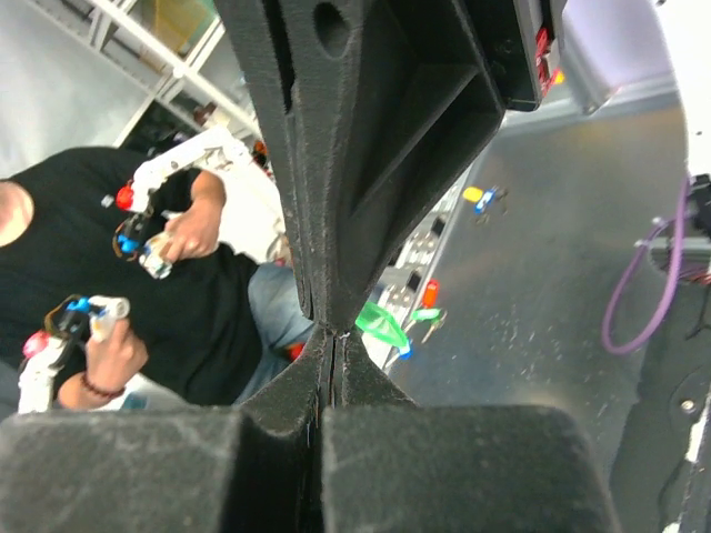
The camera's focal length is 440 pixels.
(1) From the camera, how far is the spot at pixel (489, 403)? Roughly is fine.
Solution: approximately 57 cm
(2) I need to know if the spot at pixel (514, 231) is closer than 90 cm to the camera. Write 1 for yes and 0 for no.
Solution: 1
(3) What's the depth to the spot at pixel (459, 80)? Roughly is fine.
Solution: approximately 11 cm
(4) the spot at pixel (322, 106) vs the spot at pixel (518, 349), which is further away
Solution: the spot at pixel (518, 349)
(5) Using depth, how far is the spot at pixel (514, 231) from the spot at pixel (322, 106)? Roughly is fine.
Solution: approximately 65 cm
